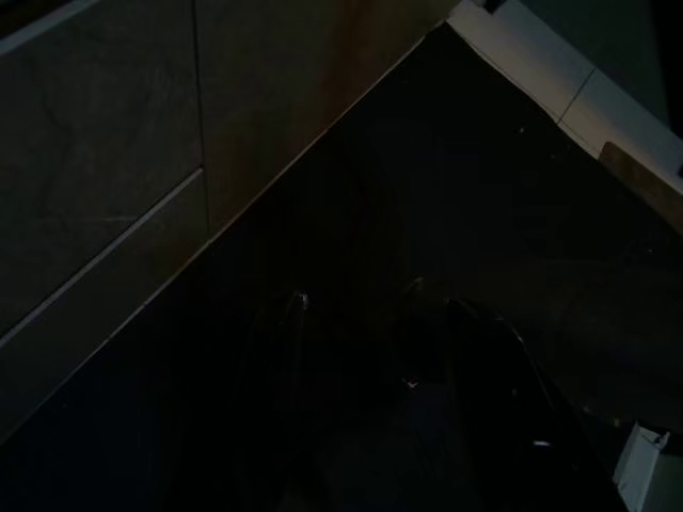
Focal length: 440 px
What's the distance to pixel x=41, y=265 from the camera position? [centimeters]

34.4cm.

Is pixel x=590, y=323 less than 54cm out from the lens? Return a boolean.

True

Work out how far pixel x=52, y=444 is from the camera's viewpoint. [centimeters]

58.4cm.

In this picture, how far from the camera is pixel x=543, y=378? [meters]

0.078m.

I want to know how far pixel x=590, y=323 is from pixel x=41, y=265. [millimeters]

403mm.

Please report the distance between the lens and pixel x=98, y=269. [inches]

17.1in.

